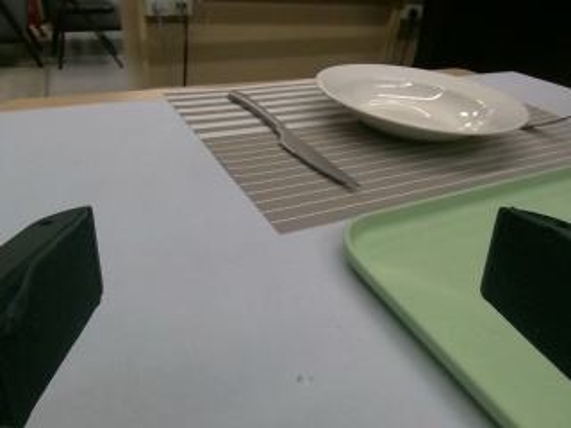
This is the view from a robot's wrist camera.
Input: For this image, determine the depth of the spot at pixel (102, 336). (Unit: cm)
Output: 17.3 centimetres
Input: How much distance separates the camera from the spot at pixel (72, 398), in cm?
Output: 14.8 centimetres
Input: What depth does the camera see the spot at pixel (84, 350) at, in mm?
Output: 166 millimetres
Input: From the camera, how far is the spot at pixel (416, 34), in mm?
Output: 2020 millimetres
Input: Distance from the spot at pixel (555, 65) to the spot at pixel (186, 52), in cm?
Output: 123.6 centimetres
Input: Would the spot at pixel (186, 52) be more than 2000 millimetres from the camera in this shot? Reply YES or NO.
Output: NO
